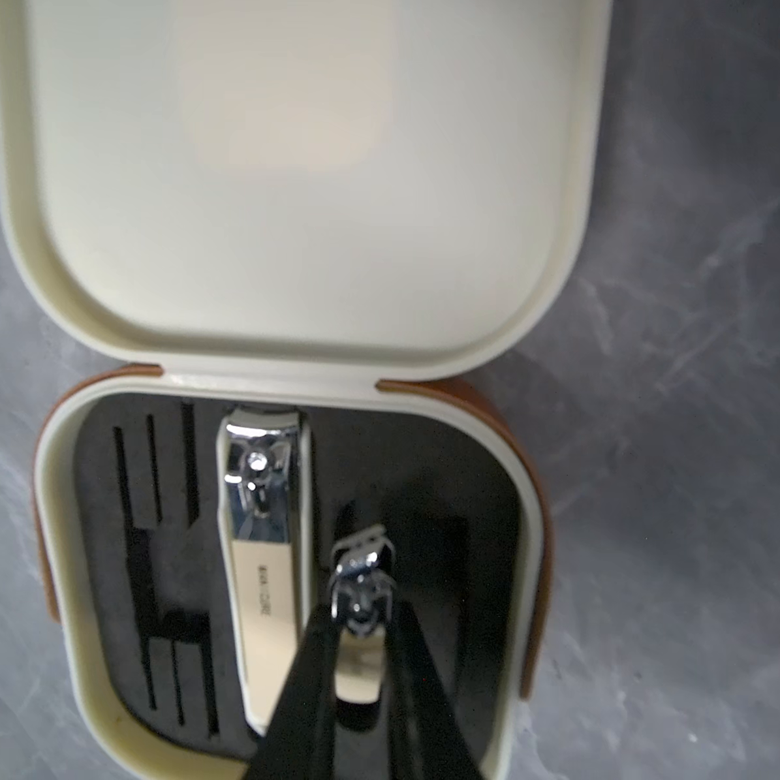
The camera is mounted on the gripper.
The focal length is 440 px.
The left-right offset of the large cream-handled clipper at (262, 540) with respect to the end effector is 0.7 in left.
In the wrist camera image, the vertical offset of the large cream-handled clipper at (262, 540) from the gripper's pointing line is 0.7 in up.
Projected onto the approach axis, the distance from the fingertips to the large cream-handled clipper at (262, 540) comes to 0.3 in.
